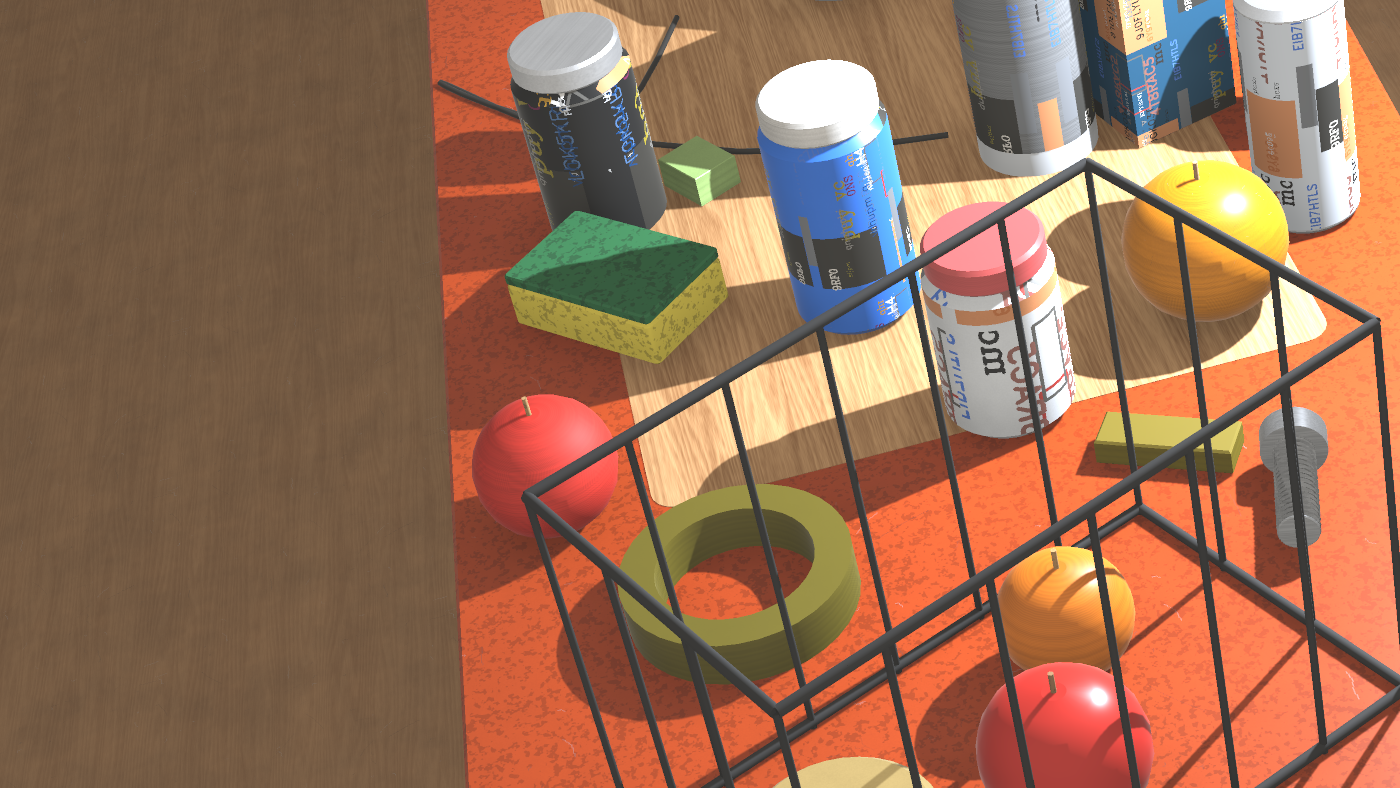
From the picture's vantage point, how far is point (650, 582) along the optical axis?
4.465ft

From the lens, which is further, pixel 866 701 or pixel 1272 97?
pixel 1272 97

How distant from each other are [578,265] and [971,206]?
0.817ft

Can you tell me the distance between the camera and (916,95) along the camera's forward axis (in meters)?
1.68

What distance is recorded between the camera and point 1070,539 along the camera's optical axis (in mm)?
1360

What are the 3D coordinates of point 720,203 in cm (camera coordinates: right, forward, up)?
(1.1, 163.7, 10.6)

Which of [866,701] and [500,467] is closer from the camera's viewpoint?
[866,701]

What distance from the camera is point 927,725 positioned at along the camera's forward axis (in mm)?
1285

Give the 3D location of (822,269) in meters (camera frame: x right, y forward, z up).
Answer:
(0.062, 1.487, 0.063)

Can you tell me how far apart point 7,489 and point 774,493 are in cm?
175.8

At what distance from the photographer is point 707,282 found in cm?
154.4

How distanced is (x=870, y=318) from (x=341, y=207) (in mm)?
1844

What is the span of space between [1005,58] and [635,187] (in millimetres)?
213

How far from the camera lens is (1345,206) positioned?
149.5 centimetres

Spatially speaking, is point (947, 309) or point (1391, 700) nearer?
point (1391, 700)

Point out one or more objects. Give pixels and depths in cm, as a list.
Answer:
- sponge (617, 286): 153.6 cm
- bolt (1309, 466): 133.2 cm

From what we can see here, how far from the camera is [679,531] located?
138.5cm

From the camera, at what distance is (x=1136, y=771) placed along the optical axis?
3.787 ft
